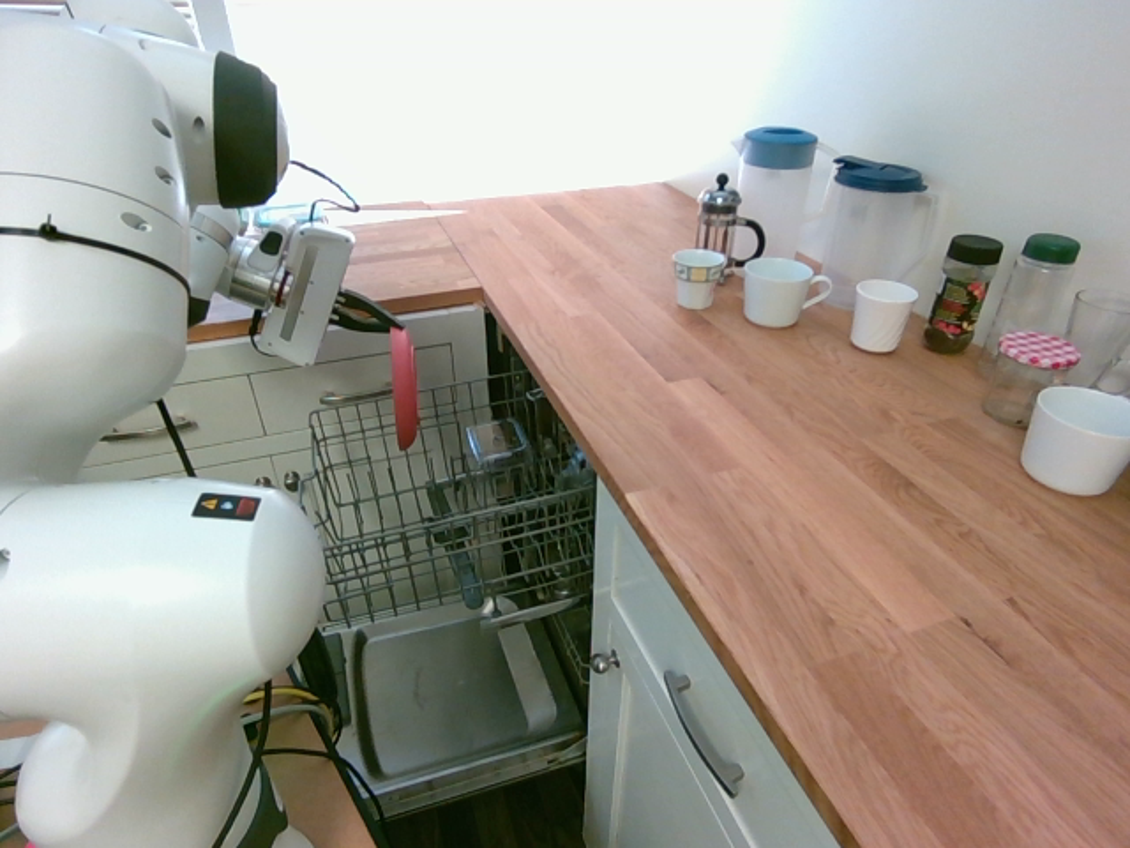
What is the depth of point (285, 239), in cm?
89.0
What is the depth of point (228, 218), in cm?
82.1
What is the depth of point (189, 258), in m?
0.787
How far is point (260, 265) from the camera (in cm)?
89.3
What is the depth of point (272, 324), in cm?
94.9
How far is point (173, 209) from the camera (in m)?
0.649
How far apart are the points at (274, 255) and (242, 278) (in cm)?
5.1
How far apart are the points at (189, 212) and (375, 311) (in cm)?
26.1
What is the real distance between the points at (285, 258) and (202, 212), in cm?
12.3
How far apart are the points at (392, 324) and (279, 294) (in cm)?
15.3
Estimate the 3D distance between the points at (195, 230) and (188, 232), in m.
0.008
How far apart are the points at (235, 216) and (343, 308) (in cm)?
18.1
